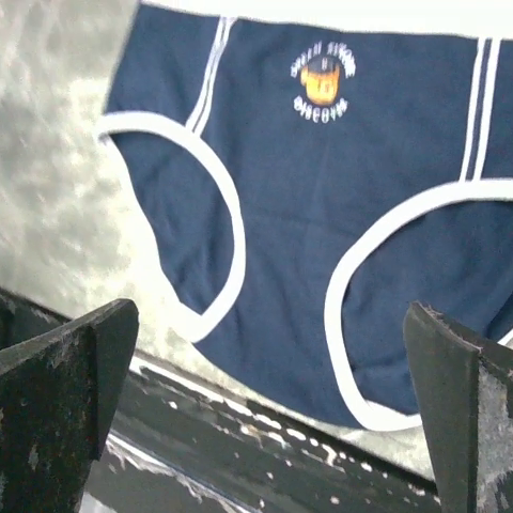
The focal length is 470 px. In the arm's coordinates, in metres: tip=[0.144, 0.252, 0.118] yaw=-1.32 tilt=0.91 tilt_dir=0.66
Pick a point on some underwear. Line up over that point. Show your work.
Underwear: at (391, 154)
Where the gripper would land: (368, 279)
Error right in the image ≈ 0.013 m
Error up in the image ≈ 0.063 m
Image right, in the arm's axes = (cos(yaw), sin(yaw)) = (cos(-1.32), sin(-1.32)) = (0.248, -0.969)
Image up, in the arm's axes = (-sin(yaw), cos(yaw)) = (0.969, 0.248)
Move = error right * image right + error up * image up = 0.013 * (0.248, -0.969) + 0.063 * (0.969, 0.248) = (0.064, 0.003) m
Goal = tip + move = (0.144, 0.252) + (0.064, 0.003) = (0.208, 0.255) m
Distance to move = sqrt(0.064^2 + 0.003^2) = 0.064 m
Lined up before moving (within 0.02 m)? 0.064 >= 0.02, so no
